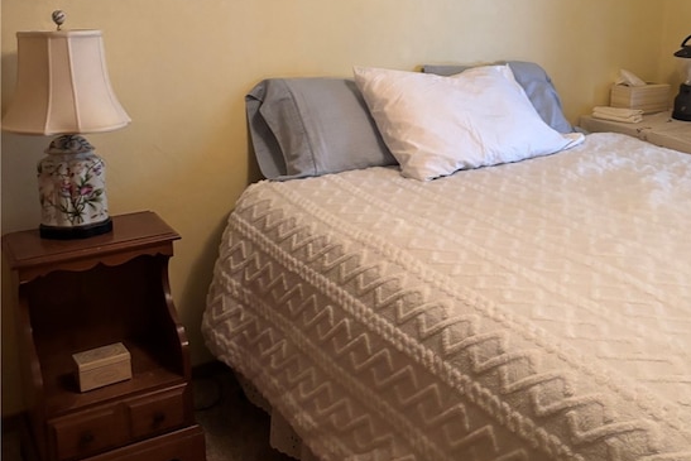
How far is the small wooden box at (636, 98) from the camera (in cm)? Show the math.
Edge pixels: (608, 98), (671, 98)
Actual size ≈ 27.9 cm
Apparent size = 671 - 608 = 63 px
Focal length ≈ 790 px
Distance from the camera = focal length * actual size / apparent size = 790 * 27.9 / 63 = 349.9 cm
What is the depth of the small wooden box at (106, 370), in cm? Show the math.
Edge pixels: (75, 374), (131, 359)
Actual size ≈ 15.8 cm
Apparent size = sqrt((131 - 75)^2 + (374 - 359)^2) = 58 px
Distance from the camera = focal length * actual size / apparent size = 790 * 15.8 / 58 = 215.2 cm
